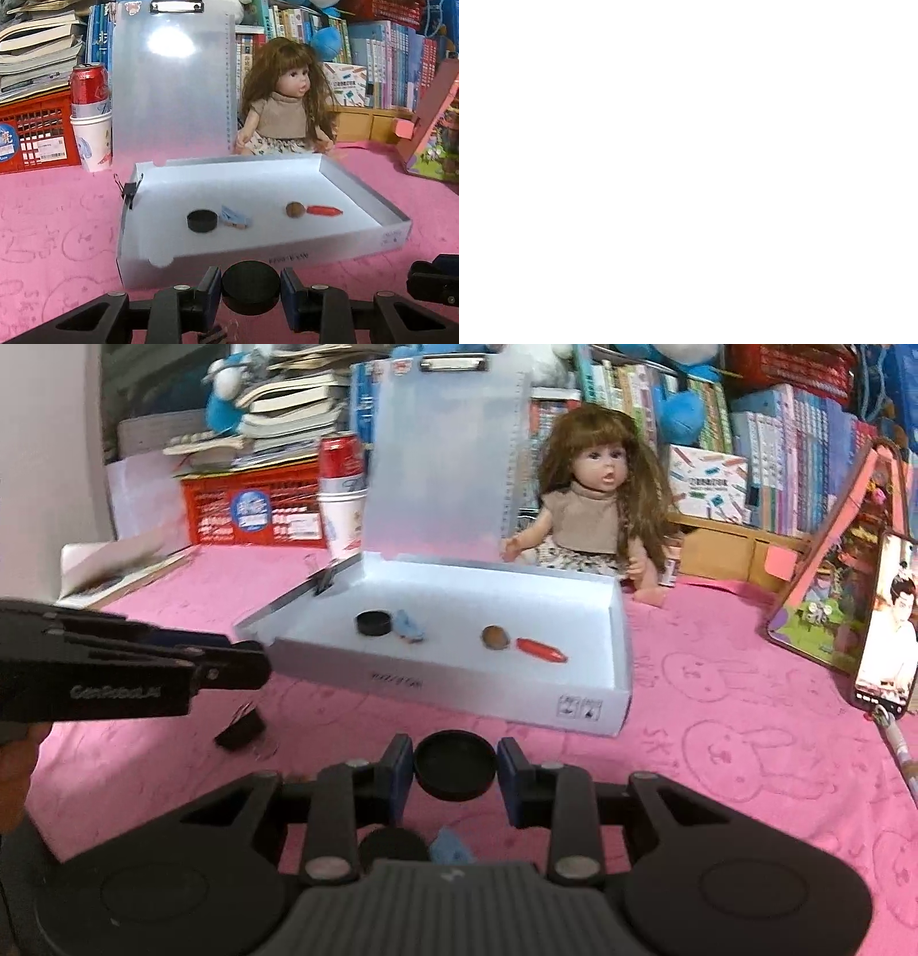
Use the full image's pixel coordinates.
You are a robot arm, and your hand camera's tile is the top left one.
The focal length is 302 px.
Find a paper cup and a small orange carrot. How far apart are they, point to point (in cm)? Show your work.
Paper cup: at (91, 122), depth ≈ 42.6 cm
Small orange carrot: at (325, 210), depth ≈ 36.7 cm
Gap across the image ≈ 37.7 cm
Depth gap = 42.6 - 36.7 = 5.9 cm
Total distance = √(gap across the image² + depth gap²) = √(37.7² + 5.9²) = 38.2 cm
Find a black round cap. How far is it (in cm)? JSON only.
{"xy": [251, 288], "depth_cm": 12.7}
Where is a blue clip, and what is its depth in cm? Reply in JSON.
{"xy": [234, 216], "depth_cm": 33.7}
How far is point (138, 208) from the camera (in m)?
0.353
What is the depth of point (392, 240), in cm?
30.2
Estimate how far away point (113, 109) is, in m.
0.468
